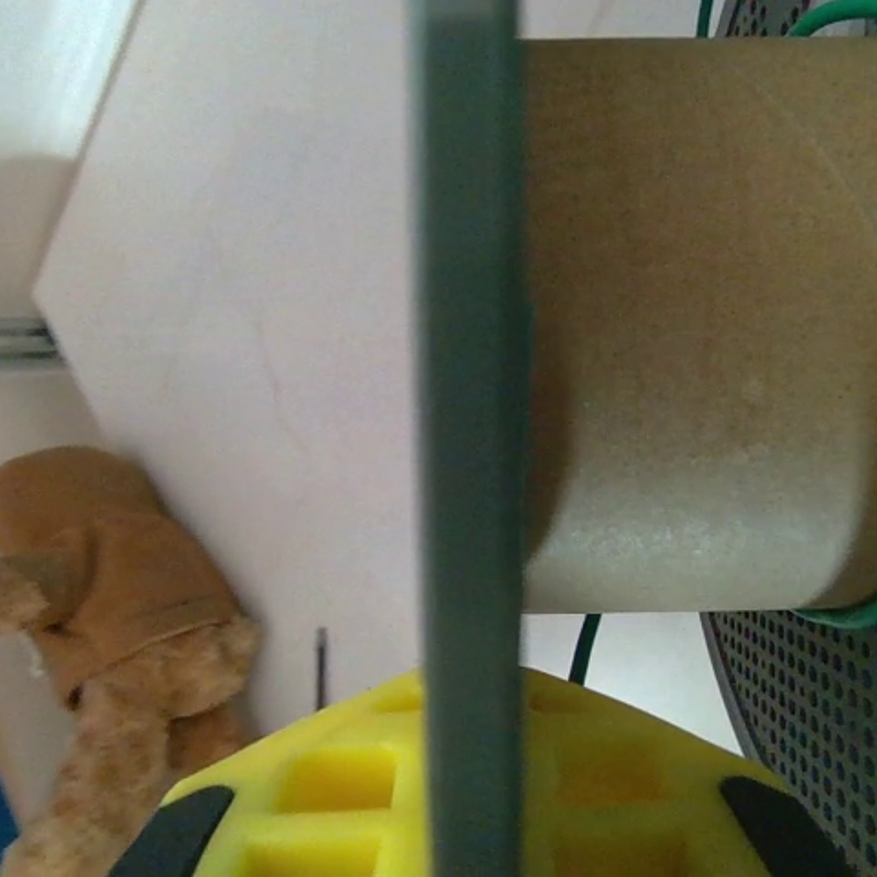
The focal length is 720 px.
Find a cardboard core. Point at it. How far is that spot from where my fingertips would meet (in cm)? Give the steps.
Where the fingertips would meet: pixel (478, 704), depth: about 9.4 cm
Cardboard core: pixel (777, 238), depth: about 7.7 cm
Forward = object depth - fingertip depth = 7.7 - 9.4 = -1.7 cm
Right of the fingertips: about 3.2 cm
Down from the fingertips: about -5.6 cm
Distance = sqrt(forward^2 + right^2 + down^2) = sqrt((-1.7)^2 + 3.2^2 + (-5.6)^2) = 6.7 cm
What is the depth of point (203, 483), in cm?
49.4
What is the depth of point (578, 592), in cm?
9.2
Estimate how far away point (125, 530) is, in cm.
46.2
